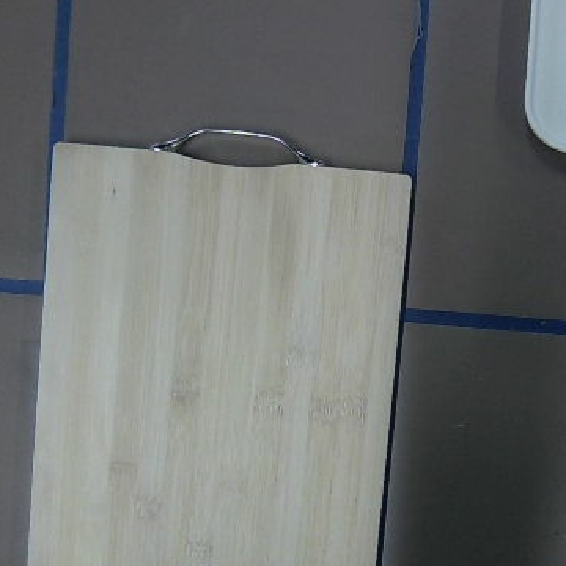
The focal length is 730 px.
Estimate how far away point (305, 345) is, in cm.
50.0
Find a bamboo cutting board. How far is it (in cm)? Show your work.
Pixel: (220, 321)
Endpoints: (40, 381), (389, 413)
Size in pixels = √((389 − 40)² + (413 − 381)²) = 350 px
Actual size ≈ 24.2 cm
Distance = focal length × actual size / size in pixels = 730 × 24.2 / 350 = 50.5 cm
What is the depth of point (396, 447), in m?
0.51
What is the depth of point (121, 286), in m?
0.50
